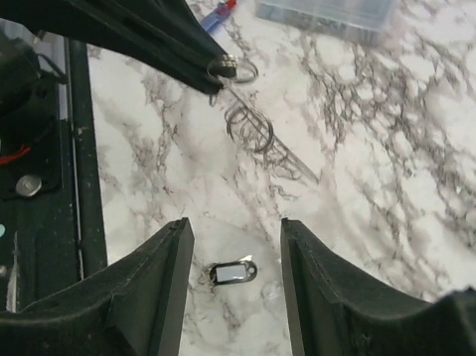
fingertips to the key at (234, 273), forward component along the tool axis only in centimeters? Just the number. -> 10.2
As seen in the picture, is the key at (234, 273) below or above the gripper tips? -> below
